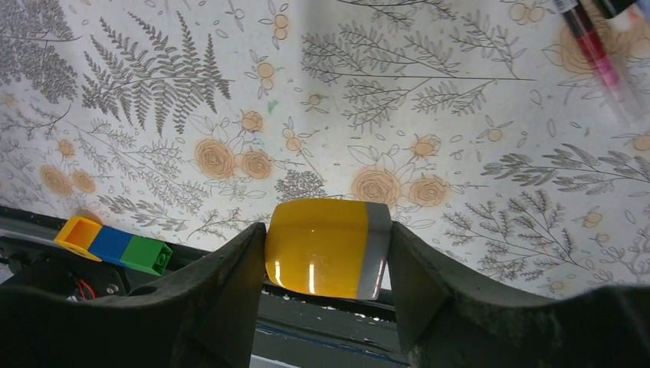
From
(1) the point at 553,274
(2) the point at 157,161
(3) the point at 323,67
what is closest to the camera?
(3) the point at 323,67

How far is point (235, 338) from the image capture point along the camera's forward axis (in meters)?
0.097

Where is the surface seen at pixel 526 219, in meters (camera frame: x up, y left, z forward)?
(-0.025, -0.154, 0.256)

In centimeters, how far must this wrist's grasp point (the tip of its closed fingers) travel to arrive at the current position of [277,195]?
16.1

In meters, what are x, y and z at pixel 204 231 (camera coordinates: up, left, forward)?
(-0.046, 0.131, 0.349)

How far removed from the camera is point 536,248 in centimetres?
26.6

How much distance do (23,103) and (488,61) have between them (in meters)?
0.422

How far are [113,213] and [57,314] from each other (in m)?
0.394

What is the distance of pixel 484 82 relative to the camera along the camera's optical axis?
21.8 centimetres

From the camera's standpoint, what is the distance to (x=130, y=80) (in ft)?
0.929

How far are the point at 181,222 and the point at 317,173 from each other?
0.170 metres

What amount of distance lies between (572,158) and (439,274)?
0.204 m

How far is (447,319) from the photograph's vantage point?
71 millimetres

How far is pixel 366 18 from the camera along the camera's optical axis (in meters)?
0.217

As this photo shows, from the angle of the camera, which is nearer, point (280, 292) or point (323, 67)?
point (323, 67)

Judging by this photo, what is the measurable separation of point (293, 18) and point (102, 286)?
1.396 ft

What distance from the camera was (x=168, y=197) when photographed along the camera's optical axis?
0.339m

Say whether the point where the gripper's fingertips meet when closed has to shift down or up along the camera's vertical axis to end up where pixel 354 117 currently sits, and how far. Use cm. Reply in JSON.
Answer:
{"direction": "up", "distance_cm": 7.1}

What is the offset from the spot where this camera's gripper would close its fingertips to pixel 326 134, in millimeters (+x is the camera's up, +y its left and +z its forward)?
(60, 1, 114)

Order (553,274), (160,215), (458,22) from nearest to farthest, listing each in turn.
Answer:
(458,22)
(553,274)
(160,215)

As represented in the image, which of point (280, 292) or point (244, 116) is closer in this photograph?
point (244, 116)

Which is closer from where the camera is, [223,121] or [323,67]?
[323,67]

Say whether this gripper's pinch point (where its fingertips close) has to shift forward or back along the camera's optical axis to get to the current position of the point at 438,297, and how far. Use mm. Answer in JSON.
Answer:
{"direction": "back", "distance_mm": 73}

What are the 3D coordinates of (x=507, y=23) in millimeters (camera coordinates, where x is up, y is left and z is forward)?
(100, -109, 199)

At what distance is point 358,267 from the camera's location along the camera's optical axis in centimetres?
13.8

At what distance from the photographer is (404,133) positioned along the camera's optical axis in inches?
9.73

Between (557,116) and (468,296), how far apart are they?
207mm
